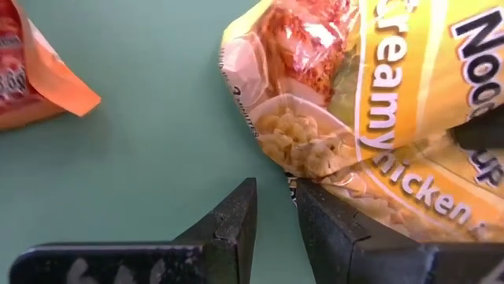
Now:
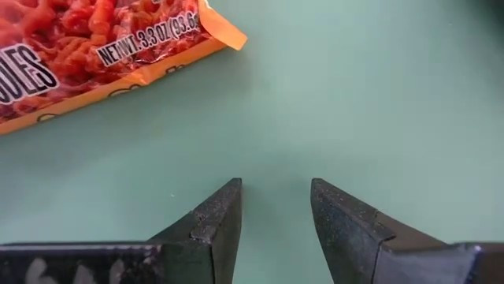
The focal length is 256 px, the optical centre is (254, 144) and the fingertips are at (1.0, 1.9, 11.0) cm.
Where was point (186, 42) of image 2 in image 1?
[5, 104]
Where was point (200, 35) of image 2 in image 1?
[28, 96]
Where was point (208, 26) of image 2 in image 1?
[40, 86]
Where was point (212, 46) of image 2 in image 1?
[46, 110]
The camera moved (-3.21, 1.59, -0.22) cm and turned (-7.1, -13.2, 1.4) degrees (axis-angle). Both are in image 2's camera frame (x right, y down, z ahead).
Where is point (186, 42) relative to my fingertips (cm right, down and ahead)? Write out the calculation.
Match in image 1: (5, 104)
Lens distortion: small
With the camera's turn undone = (5, 104) rotated by (7.1, 13.2, -1.4) degrees = (95, 85)
Parallax in x = 95 - 186 = -91 px
Pixels from centre = 95 - 254 = -159 px
Depth = (focal length × move right - pixels from centre × move ahead) / parallax = (256 × (-3.21) - (-159) × (-0.22)) / (-91) = (-821.76 - 34.98) / (-91) = -856.74 / (-91) = 9.4 cm
Right of the camera = (x - centre x) × depth / focal length = (186 - 254) × 9.4 / 256 = -2.5 cm
Down from the camera = (y - centre y) × depth / focal length = (42 - 144) × 9.4 / 256 = -3.7 cm
Offset = (right, down, depth) - fingertips = (-2.5, -3.7, 9.4) - (1.0, 1.9, 11.0) = (-3.5, -5.6, -1.6) cm
Between the fingers? no
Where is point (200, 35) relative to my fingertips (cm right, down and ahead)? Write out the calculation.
Match in image 1: (28, 96)
Lens distortion: small
With the camera's turn undone = (28, 96) rotated by (7.1, 13.2, -1.4) degrees = (111, 76)
Parallax in x = 111 - 200 = -89 px
Pixels from centre = 111 - 254 = -143 px
Depth = (focal length × move right - pixels from centre × move ahead) / parallax = (256 × (-3.21) - (-143) × (-0.22)) / (-89) = (-821.76 - 31.46) / (-89) = -853.22 / (-89) = 9.6 cm
Right of the camera = (x - centre x) × depth / focal length = (200 - 254) × 9.6 / 256 = -2.0 cm
Down from the camera = (y - centre y) × depth / focal length = (35 - 144) × 9.6 / 256 = -4.1 cm
Offset = (right, down, depth) - fingertips = (-2.0, -4.1, 9.6) - (1.0, 1.9, 11.0) = (-3.0, -6.0, -1.4) cm
Between the fingers? no
